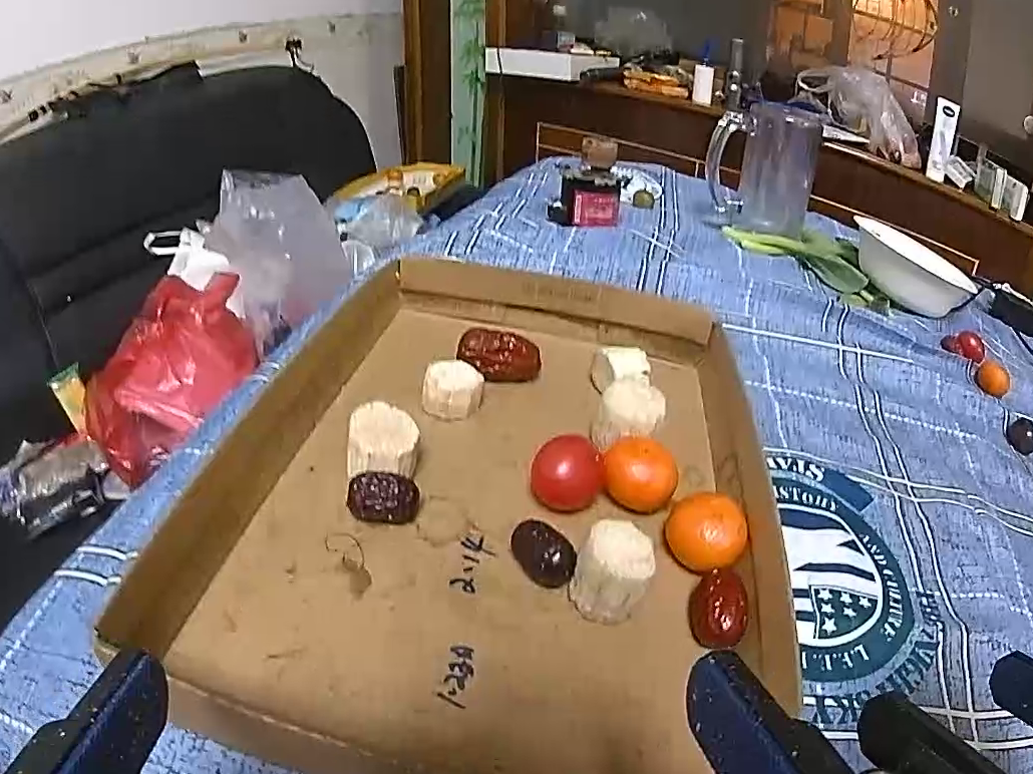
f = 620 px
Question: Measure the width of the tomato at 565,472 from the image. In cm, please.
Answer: 2.9 centimeters

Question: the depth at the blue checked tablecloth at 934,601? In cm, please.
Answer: 21.3 centimeters

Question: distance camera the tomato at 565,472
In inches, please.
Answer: 9.3 inches

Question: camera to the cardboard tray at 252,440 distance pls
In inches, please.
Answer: 9.3 inches

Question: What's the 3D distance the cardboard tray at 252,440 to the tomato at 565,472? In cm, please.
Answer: 12.4 centimeters

